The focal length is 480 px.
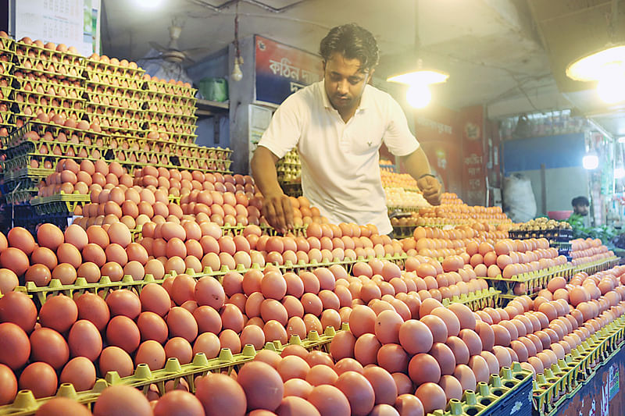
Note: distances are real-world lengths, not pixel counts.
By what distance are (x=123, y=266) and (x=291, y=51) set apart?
6.75m

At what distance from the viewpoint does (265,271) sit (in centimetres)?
220

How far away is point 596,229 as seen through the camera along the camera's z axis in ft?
33.4

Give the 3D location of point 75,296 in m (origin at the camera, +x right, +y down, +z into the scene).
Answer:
(-0.85, 0.32, 1.73)

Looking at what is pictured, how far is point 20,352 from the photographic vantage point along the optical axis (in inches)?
49.4

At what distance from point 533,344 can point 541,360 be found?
74 mm

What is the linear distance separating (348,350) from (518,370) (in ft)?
2.24

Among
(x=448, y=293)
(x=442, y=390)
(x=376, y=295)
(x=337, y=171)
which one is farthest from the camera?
(x=337, y=171)

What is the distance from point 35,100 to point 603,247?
5.83 m

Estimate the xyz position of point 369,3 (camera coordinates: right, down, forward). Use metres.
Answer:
(0.78, -2.79, 6.61)

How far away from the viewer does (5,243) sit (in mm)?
1762

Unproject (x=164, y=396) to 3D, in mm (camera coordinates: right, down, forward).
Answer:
(-307, 390, 1005)

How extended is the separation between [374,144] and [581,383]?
85.6 inches

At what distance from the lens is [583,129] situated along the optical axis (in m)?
13.6

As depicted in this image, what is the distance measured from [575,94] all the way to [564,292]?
29.5 ft

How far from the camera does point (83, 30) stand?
514 cm

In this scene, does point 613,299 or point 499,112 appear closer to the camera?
point 613,299

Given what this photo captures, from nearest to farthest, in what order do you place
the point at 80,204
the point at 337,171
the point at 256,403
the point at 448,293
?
the point at 256,403, the point at 448,293, the point at 80,204, the point at 337,171

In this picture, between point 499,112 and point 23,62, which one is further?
point 499,112

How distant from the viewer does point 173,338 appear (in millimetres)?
1560

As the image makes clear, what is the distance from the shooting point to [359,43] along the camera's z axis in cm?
318

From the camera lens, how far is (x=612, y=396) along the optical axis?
291cm

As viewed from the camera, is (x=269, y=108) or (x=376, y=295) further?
(x=269, y=108)
